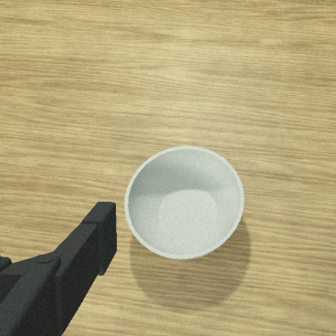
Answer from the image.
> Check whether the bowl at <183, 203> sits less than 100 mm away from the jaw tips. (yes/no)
no
